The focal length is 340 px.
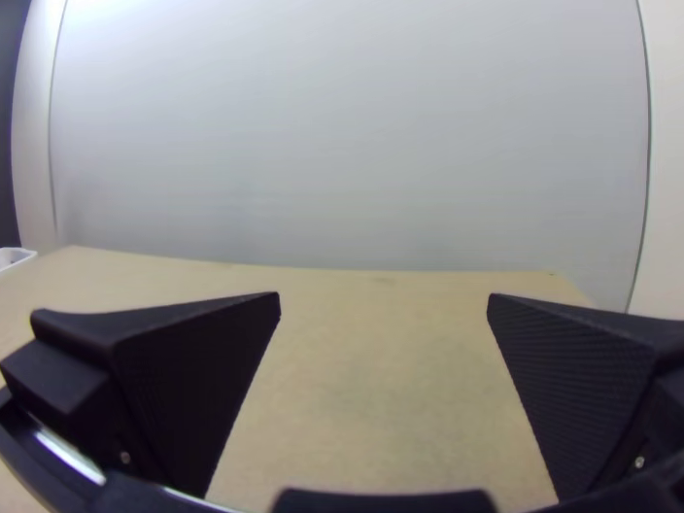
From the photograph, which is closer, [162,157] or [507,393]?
[507,393]

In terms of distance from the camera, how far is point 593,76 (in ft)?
1.53

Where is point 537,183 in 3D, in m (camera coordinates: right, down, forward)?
(0.389, -0.140, 0.573)

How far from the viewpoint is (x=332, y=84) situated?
0.59 metres

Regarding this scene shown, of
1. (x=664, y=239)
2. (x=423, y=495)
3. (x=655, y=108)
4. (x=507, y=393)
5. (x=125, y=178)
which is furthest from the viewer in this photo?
(x=125, y=178)

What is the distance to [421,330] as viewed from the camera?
1.237 feet

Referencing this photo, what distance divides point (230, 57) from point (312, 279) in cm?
51.3

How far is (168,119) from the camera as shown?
27.16 inches

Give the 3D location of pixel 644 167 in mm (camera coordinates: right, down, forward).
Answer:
(672, -180, 497)

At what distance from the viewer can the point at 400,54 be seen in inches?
21.59

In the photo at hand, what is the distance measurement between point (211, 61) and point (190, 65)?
6.1 centimetres

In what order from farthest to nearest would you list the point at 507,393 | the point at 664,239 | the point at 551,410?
the point at 664,239 → the point at 507,393 → the point at 551,410

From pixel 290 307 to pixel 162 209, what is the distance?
0.54 m

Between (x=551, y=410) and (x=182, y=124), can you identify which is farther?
(x=182, y=124)

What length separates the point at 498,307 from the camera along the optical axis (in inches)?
3.81

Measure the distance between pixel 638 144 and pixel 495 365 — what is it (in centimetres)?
63.5

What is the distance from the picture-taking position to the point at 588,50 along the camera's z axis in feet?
1.48

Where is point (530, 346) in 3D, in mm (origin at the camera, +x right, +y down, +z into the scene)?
(49, 25, 76)

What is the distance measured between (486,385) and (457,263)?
0.42 m

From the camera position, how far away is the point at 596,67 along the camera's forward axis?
459mm

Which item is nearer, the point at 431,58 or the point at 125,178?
the point at 431,58

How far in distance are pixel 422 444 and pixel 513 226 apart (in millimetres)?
527

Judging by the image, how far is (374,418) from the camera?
0.827 feet
